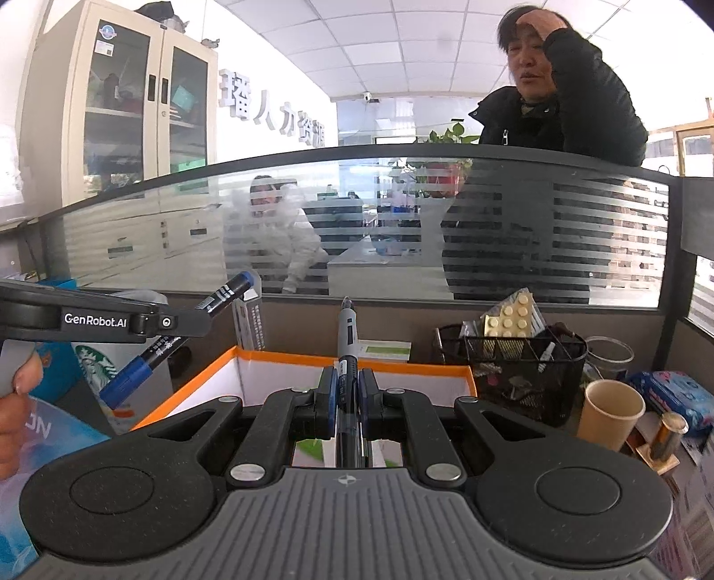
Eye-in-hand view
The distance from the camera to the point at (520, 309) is 41 cm.
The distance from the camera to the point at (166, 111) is 100 cm.
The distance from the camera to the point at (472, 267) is 43 cm.
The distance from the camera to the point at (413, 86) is 378 cm.
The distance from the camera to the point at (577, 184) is 36 cm.
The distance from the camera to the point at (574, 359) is 32 cm.
